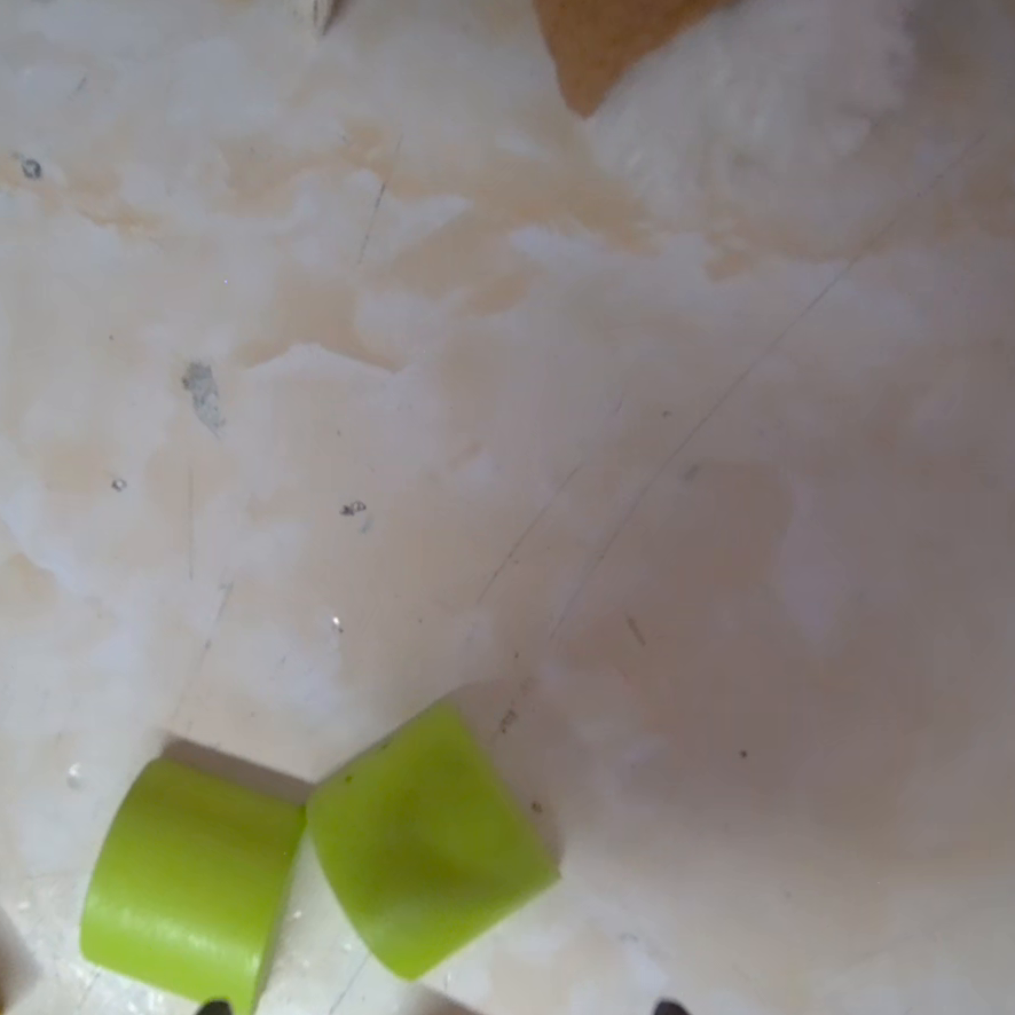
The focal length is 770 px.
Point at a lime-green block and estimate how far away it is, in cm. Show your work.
Location: (432, 851)
Endpoints: (339, 900), (506, 787)
Size in the image = √((506 - 339)² + (900 - 787)²) = 202 px
True size ≈ 3.2 cm
Depth = focal length × true size / size in the image = 770 × 3.2 / 202 = 12.2 cm
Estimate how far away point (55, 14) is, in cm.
13.2
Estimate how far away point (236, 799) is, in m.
0.133
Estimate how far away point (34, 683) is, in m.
0.139
